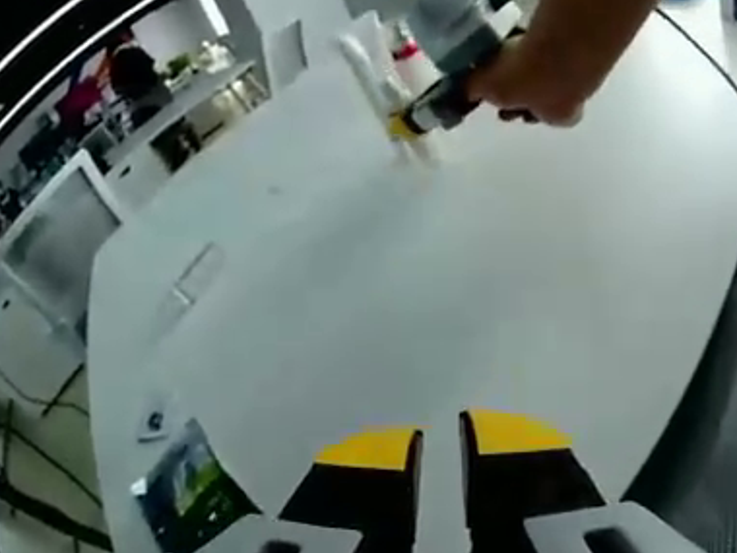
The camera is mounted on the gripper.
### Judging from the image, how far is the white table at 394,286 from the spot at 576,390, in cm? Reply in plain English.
My estimate is 18.3 cm.

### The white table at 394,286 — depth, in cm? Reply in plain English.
I'd estimate 36.0 cm.

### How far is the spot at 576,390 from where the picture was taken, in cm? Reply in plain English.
The spot at 576,390 sits about 22.4 cm away.

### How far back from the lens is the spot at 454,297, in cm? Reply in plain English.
About 32.0 cm from the camera.

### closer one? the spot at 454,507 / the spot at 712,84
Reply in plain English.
The spot at 454,507 is the nearer one.

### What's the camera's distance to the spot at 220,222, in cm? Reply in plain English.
Approximately 63.6 cm.

